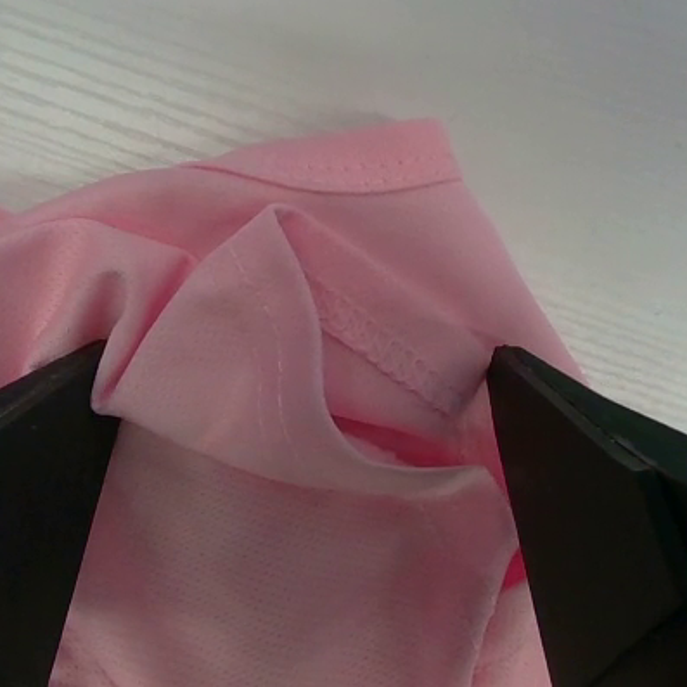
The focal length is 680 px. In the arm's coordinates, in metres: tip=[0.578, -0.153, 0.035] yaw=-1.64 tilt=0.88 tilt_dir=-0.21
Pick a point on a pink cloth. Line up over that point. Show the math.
Pink cloth: pixel (301, 301)
Where the gripper would land: (307, 359)
Offset right in the picture: about -0.003 m
Offset up in the picture: about 0.014 m
Picture right, in the arm's axes = (cos(yaw), sin(yaw)) = (cos(-1.64), sin(-1.64)) = (-0.069, -0.998)
Picture up, in the arm's axes = (-sin(yaw), cos(yaw)) = (0.998, -0.069)
Move = offset right * picture right + offset up * picture up = -0.003 * (-0.069, -0.998) + 0.014 * (0.998, -0.069) = (0.014, 0.002) m
Goal = tip + move = (0.578, -0.153) + (0.014, 0.002) = (0.592, -0.151) m
Length of the move = sqrt(0.014^2 + 0.002^2) = 0.014 m
Lined up already (within 0.02 m)? 0.014 < 0.02, so yes
